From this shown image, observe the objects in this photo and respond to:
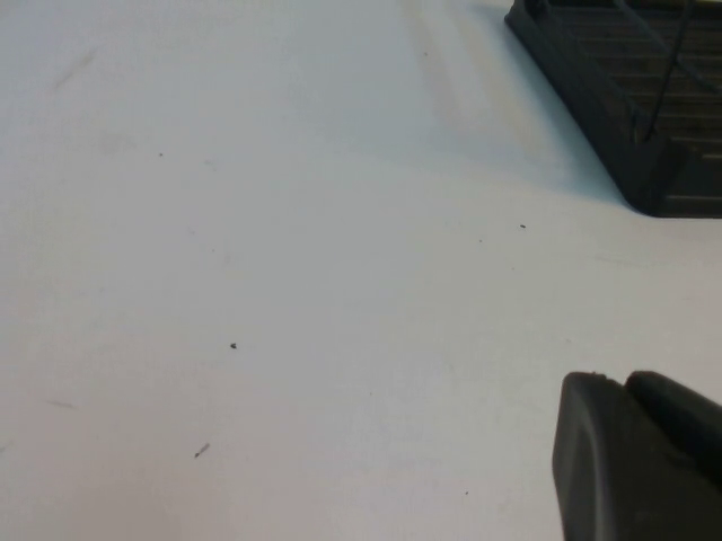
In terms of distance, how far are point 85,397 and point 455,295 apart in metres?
0.176

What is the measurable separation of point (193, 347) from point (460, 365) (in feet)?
0.401

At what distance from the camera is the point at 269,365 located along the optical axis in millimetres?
306

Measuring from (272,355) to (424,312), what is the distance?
76mm

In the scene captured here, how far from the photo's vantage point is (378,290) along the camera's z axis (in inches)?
13.57

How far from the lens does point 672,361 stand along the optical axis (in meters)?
0.304

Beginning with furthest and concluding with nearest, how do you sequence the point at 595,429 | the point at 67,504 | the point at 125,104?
the point at 125,104 → the point at 67,504 → the point at 595,429

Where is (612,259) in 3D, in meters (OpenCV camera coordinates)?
(0.130, -0.009, 0.361)

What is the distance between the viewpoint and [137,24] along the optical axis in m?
0.639

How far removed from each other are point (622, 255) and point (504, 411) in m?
0.129

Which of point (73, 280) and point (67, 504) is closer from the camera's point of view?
point (67, 504)

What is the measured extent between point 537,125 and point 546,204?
0.321 ft

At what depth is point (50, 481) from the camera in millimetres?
263

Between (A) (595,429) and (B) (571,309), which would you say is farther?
(B) (571,309)

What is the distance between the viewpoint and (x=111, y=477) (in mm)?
264

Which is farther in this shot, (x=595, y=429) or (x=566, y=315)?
(x=566, y=315)

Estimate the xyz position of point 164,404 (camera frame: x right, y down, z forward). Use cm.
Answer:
(-8.4, 5.4, 29.1)

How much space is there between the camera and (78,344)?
0.319 meters

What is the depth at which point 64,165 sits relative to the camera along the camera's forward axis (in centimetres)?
44.4

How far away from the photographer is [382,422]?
0.922ft

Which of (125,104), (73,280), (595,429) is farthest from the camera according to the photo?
(125,104)

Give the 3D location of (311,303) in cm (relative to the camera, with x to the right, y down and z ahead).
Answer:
(-2.6, 1.3, 33.8)

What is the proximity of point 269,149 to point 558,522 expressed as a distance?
0.995ft
